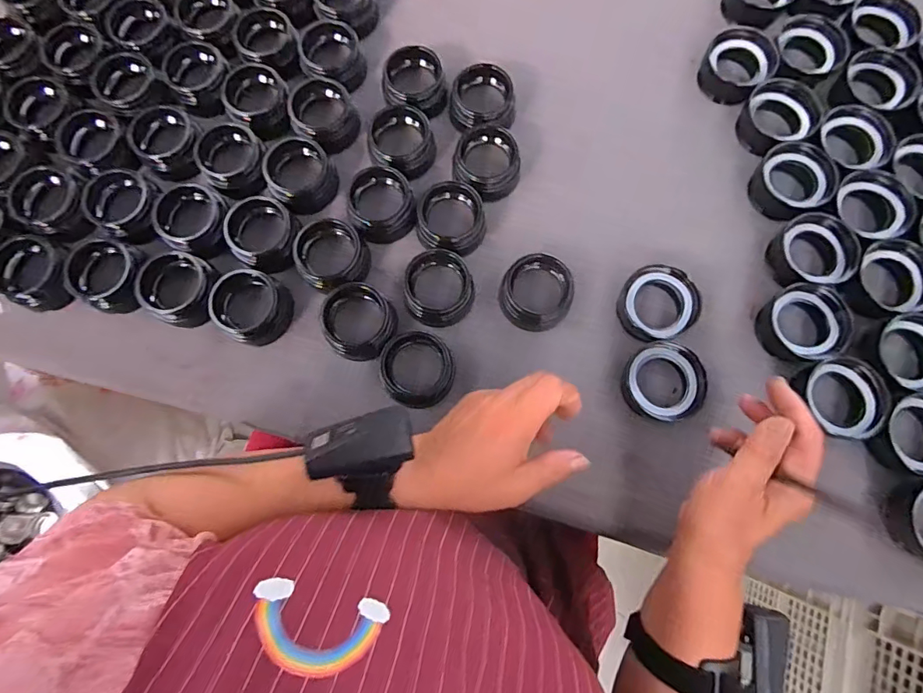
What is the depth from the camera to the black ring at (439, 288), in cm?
42.5
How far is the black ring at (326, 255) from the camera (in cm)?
43.6
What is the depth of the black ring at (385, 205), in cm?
44.1
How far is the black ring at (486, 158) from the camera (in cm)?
45.6
